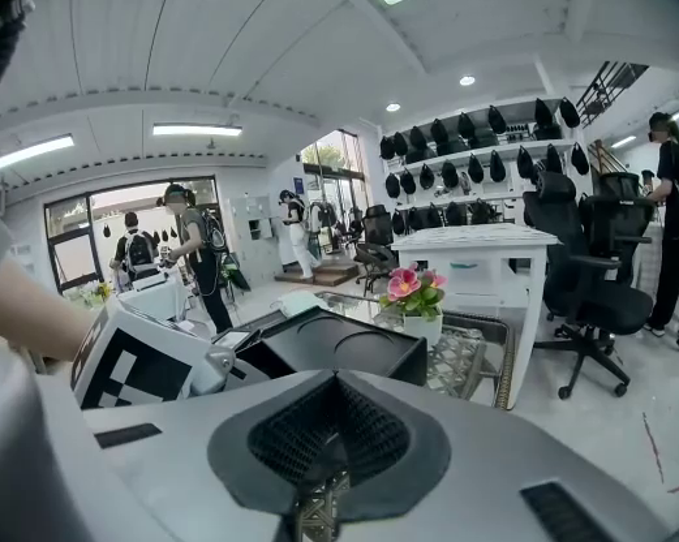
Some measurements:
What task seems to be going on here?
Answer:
Someone seems to be using a hand-held gripper near a black tray on a glass-topped table, though the exact task isn't clear.
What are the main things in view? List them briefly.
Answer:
office chairs, white desk, potted pink flowers, black tray, people, shelves with hanging black items
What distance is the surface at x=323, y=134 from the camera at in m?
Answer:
Roughly 3.15 meters from the viewpoint.
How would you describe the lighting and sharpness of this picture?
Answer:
The room is brightly lit, but the picture is somewhat soft and distorted by a wide-angle lens.
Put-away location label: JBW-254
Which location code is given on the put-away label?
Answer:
JBW-254
